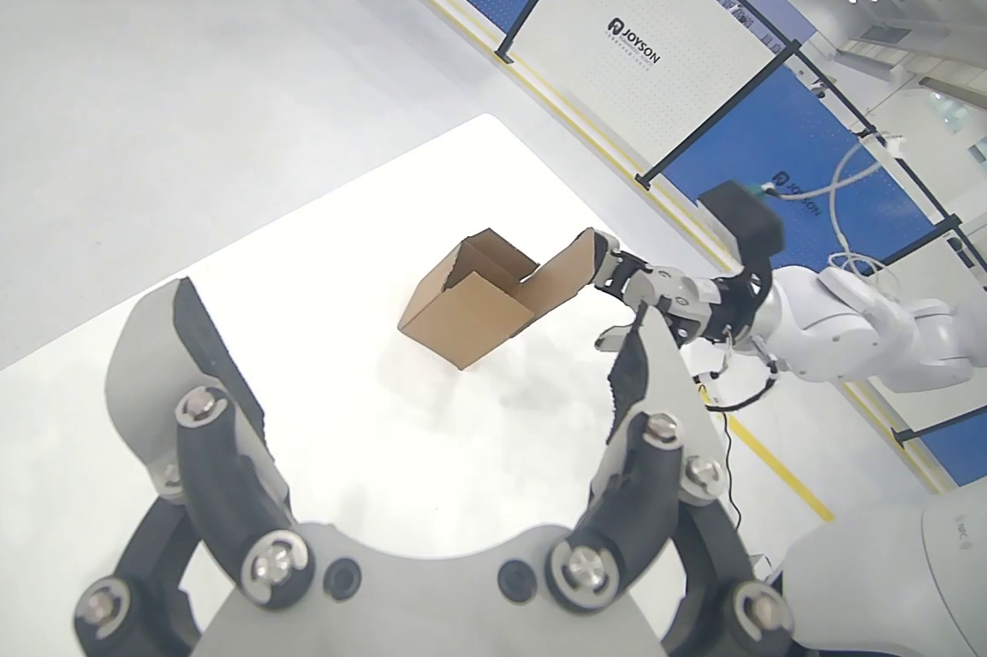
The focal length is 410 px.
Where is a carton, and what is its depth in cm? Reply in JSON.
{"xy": [470, 310], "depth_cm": 37.5}
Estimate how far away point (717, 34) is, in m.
2.343
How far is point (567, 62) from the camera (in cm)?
286.6
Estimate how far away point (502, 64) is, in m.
2.945
